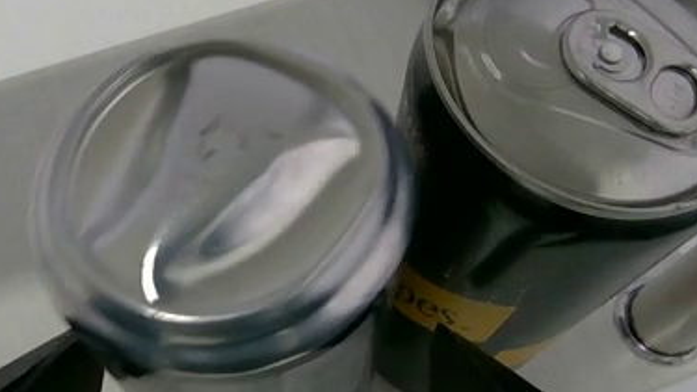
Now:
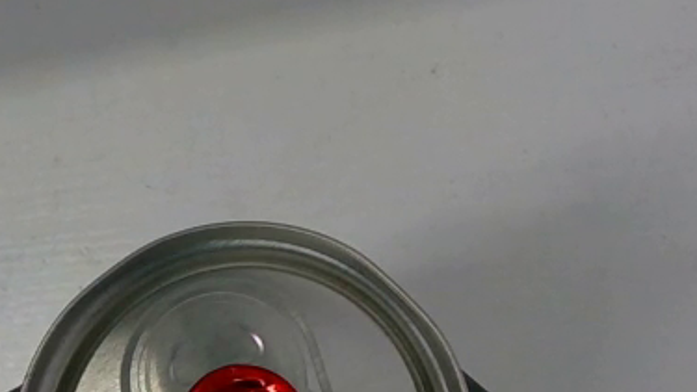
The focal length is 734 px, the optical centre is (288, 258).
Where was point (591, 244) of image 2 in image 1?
out of view
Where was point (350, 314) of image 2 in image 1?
moved
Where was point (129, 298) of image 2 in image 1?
moved
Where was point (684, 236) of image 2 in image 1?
out of view
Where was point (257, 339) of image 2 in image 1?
moved
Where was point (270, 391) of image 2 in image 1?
moved
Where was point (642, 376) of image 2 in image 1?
out of view
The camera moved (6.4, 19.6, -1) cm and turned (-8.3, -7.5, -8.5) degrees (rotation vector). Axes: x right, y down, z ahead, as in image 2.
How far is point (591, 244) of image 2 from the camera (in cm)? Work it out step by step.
Match in image 1: out of view, so can't triangulate
Estimated depth ≈ 25.6 cm
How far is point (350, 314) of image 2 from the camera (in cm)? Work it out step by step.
Match in image 1: it moved, so can't triangulate
Estimated depth ≈ 8.8 cm
